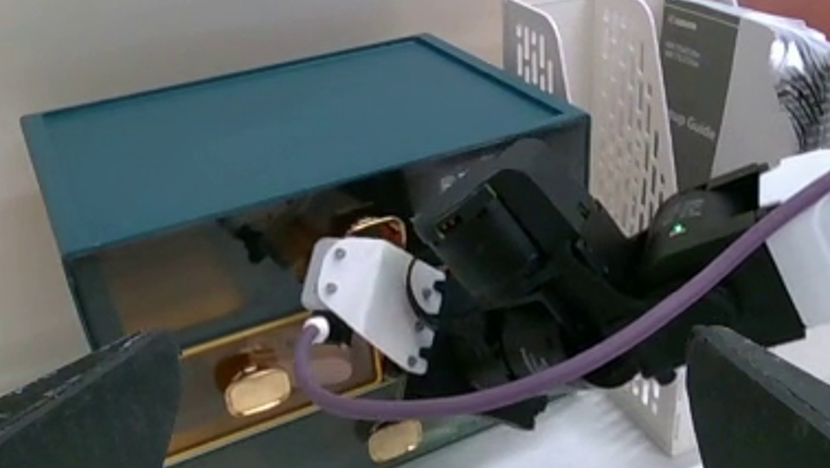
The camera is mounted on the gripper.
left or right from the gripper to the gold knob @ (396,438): left
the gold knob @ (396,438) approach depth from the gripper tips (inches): 7
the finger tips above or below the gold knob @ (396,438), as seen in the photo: above
